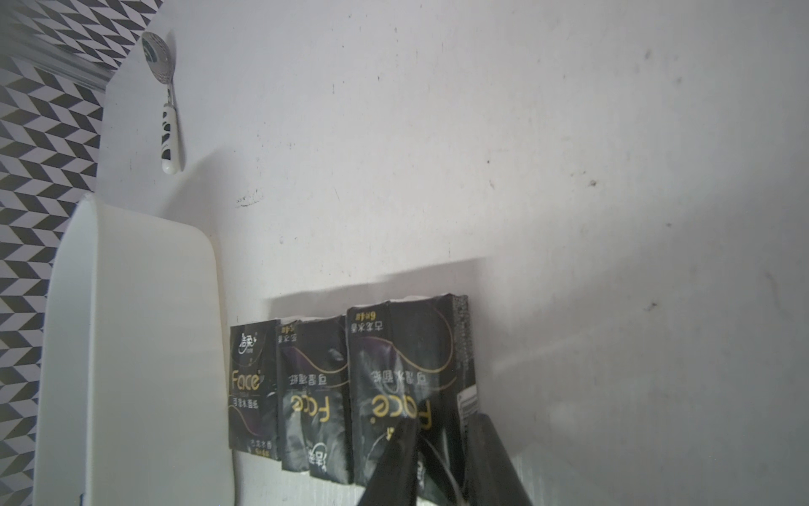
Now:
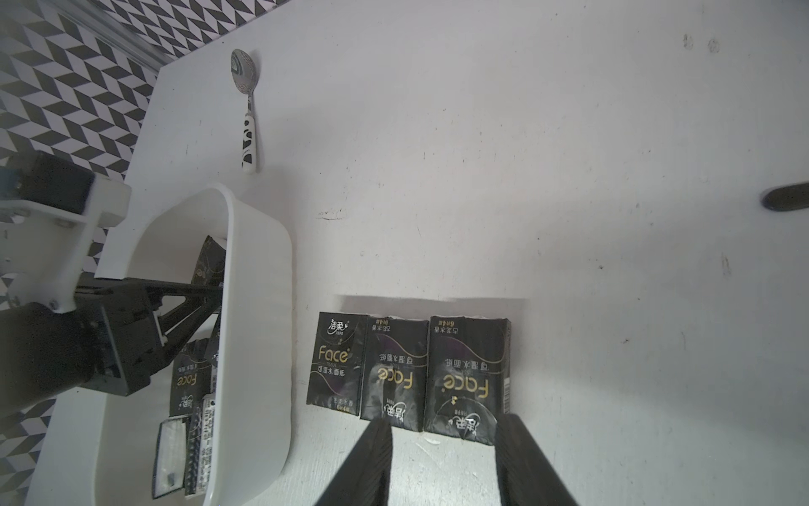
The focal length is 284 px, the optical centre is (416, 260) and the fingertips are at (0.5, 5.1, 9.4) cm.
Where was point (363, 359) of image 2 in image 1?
[277, 383]
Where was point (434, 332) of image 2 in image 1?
[351, 332]
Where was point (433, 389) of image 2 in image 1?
[359, 421]
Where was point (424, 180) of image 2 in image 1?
[338, 121]
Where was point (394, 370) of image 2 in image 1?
[307, 397]
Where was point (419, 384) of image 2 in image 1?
[340, 414]
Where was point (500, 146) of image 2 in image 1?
[425, 36]
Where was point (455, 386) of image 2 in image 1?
[390, 411]
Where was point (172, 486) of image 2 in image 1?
out of view
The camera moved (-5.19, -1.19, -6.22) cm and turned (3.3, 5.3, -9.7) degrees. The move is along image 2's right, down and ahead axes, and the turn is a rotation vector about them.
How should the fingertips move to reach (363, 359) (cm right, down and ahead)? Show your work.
Same point in image 1: (277, 383)
Lens distortion: small
Corrected for the turn = (277, 383) rotated by (-3.3, -5.3, 9.7) degrees = (216, 381)
Shift in x = 216 − 363 = -147 px
Pixels from centre = 216 − 416 = -200 px
Depth = (focal length × move right − pixels from centre × move ahead) / shift = (284 × (-5.19) − (-200) × (-6.22)) / (-147) = (-1473.96 − 1244) / (-147) = -2717.96 / (-147) = 18.5 cm
Right of the camera ≈ -3.4 cm
Down from the camera ≈ 6.0 cm
Offset = (right, down, depth) − fingertips = (-3.4, 6.0, 18.5) − (0.5, 5.1, 9.4) = (-3.9, 0.9, 9.1) cm
Is that point where the fingertips would close? no
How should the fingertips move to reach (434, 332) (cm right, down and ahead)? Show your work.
Same point in image 1: (351, 332)
Lens distortion: small
Corrected for the turn = (351, 332) rotated by (-3.3, -5.3, 9.7) degrees = (308, 337)
Shift in x = 308 − 434 = -126 px
Pixels from centre = 308 − 416 = -108 px
Depth = (focal length × move right − pixels from centre × move ahead) / shift = (284 × (-5.19) − (-108) × (-6.22)) / (-126) = (-1473.96 − 671.76) / (-126) = -2145.72 / (-126) = 17.0 cm
Right of the camera ≈ 1.1 cm
Down from the camera ≈ 4.0 cm
Offset = (right, down, depth) − fingertips = (1.1, 4.0, 17.0) − (0.5, 5.1, 9.4) = (0.6, -1.1, 7.6) cm
Is that point where the fingertips would close? no
